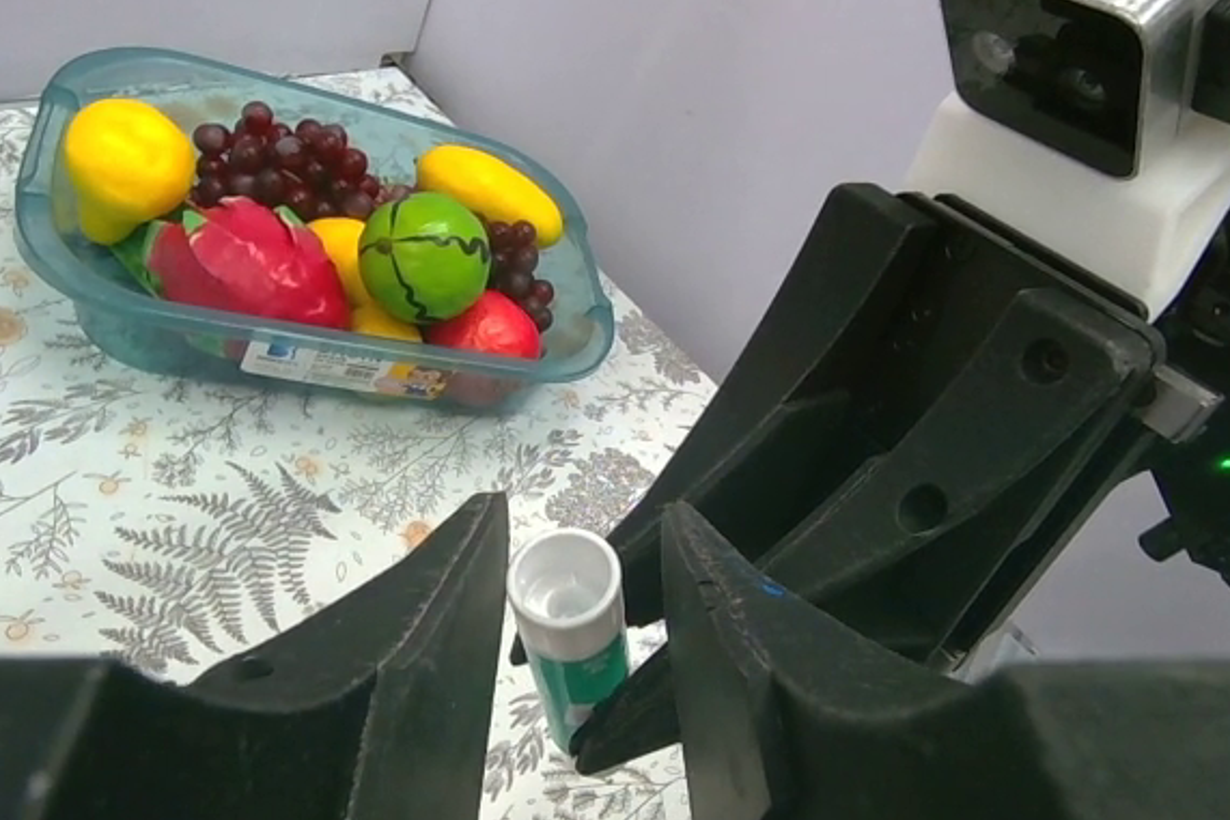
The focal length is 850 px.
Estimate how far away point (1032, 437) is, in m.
0.145
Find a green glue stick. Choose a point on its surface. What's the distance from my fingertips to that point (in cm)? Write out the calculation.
Where the fingertips would meet: pixel (582, 519), depth ≈ 14.9 cm
Green glue stick: pixel (567, 571), depth ≈ 15.1 cm
Forward = object depth − fingertip depth = 15.1 − 14.9 = 0.2 cm
Right of the fingertips ≈ -0.3 cm
Down from the fingertips ≈ 1.0 cm
Straight-line distance = √(forward² + right² + down²) = √(0.2² + (-0.3)² + 1.0²) = 1.1 cm
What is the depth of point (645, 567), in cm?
17.8
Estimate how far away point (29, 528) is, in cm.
42.2
